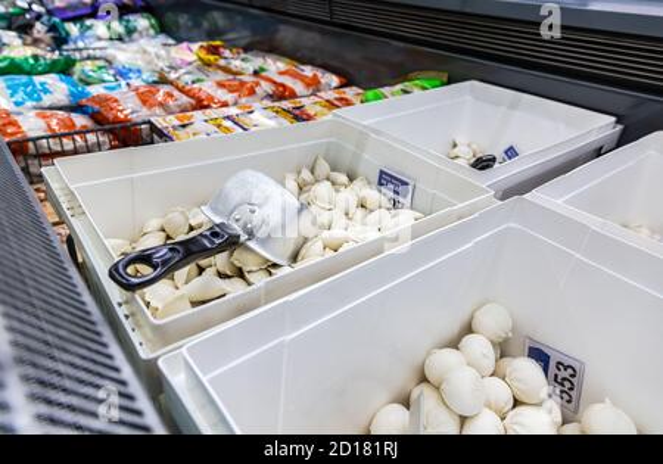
| the metal scoop at (x=230, y=229) len (millimeters) | 247 |
| 3D distance between the metal scoop at (x=230, y=229) and the orange packaged food at (x=137, y=103) (millimeters) | 607 |
| estimated depth of the orange packaged food at (x=137, y=103) (millimeters) | 1212 |
| camera depth of the metal scoop at (x=230, y=229) (millimeters) | 725 |
